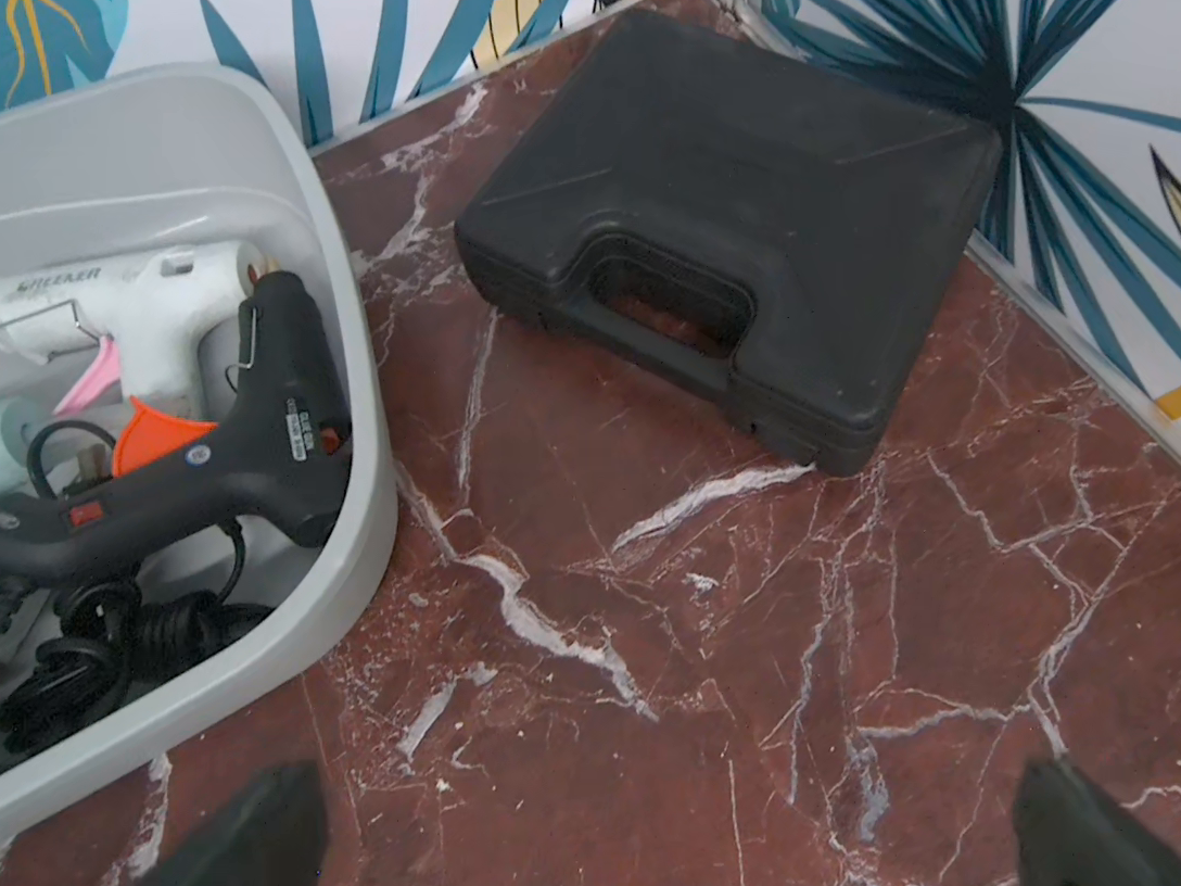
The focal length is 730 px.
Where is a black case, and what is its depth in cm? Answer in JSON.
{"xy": [720, 186], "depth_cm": 36.7}
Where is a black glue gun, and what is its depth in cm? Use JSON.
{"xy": [271, 462], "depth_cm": 33.8}
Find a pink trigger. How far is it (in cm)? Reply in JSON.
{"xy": [105, 371], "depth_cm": 38.9}
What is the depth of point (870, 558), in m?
0.346
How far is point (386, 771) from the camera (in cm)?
31.7
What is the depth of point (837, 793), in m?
0.303
